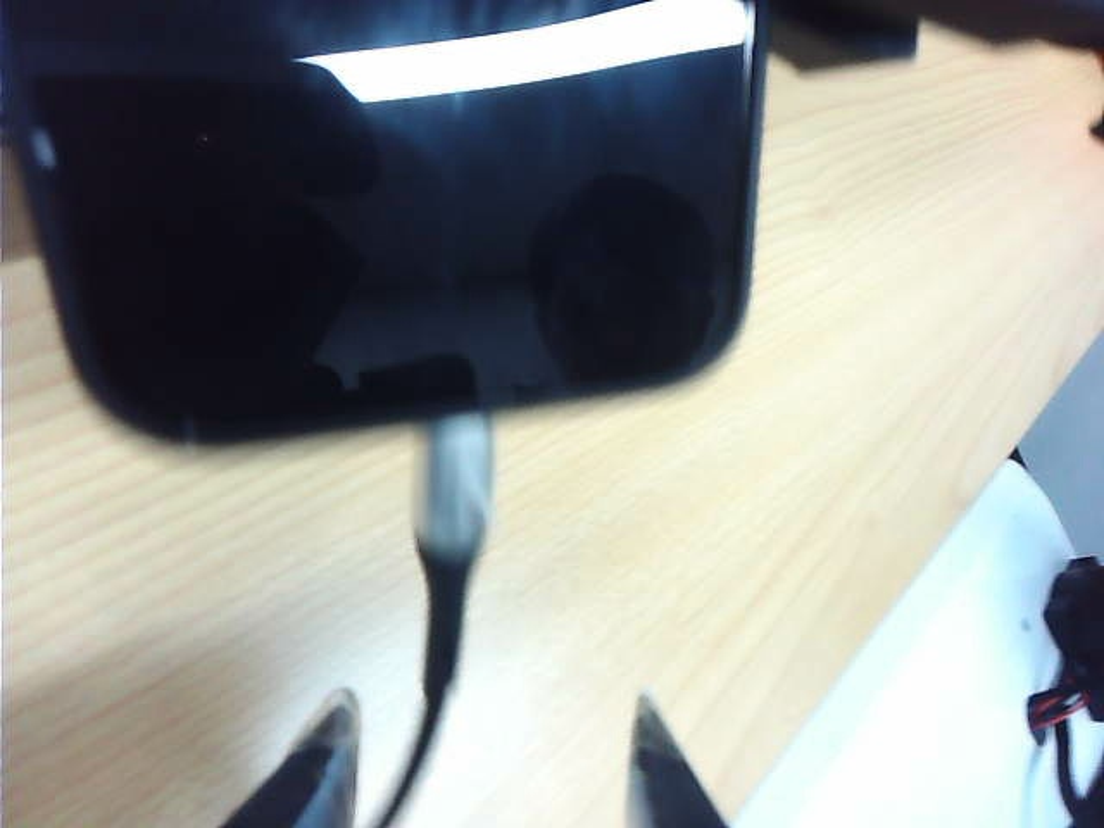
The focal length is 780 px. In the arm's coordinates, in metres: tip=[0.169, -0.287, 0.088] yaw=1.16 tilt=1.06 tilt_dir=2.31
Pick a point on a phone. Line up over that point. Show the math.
Phone: pixel (319, 214)
Spot straight below the gripper: (306, 736)
Error right in the picture ≈ -0.036 m
Error up in the picture ≈ 0.047 m
Picture right, in the arm's axes = (cos(yaw), sin(yaw)) = (cos(1.16), sin(1.16)) = (0.399, 0.917)
Picture up, in the arm's axes = (-sin(yaw), cos(yaw)) = (-0.917, 0.399)
Move = error right × picture right + error up × picture up = -0.036 × (0.399, 0.917) + 0.047 × (-0.917, 0.399) = (-0.057, -0.014) m
Target = tip + move = (0.169, -0.287) + (-0.057, -0.014) = (0.112, -0.301) m
Distance to move = √((-0.057)² + (-0.014)²) = 0.059 m
Lined up already (within 0.02 m)? 0.059 ≥ 0.02, so no
